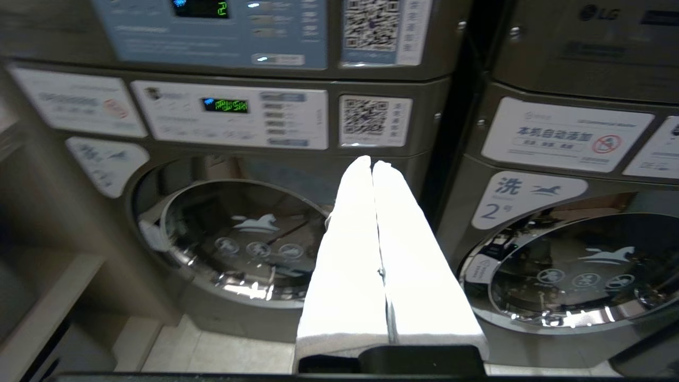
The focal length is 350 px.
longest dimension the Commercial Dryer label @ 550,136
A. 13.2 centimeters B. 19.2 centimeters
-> B. 19.2 centimeters
